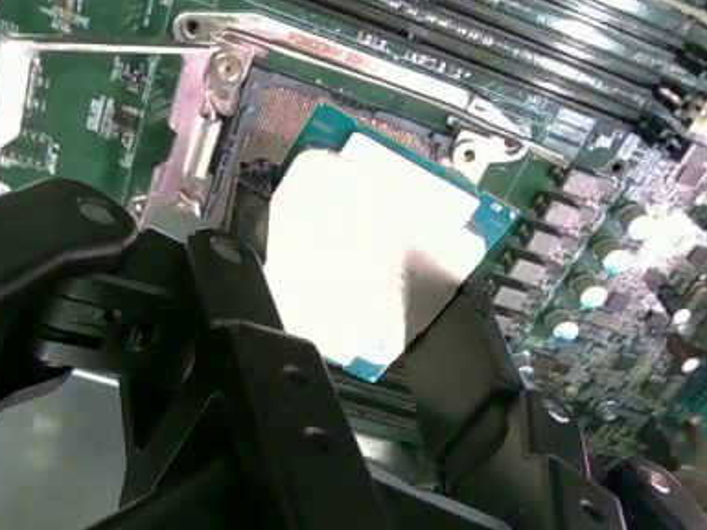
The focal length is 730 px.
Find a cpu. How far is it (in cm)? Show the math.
Location: (363, 264)
Endpoints: (268, 201), (449, 298)
Size in the image = √((449 − 268)² + (298 − 201)²) = 205 px
Real size ≈ 4.3 cm
Depth = focal length × real size ÷ size in the image = 730 × 4.3 ÷ 205 = 15.3 cm
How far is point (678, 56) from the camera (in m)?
0.187
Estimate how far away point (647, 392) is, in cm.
25.7
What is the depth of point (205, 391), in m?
0.091
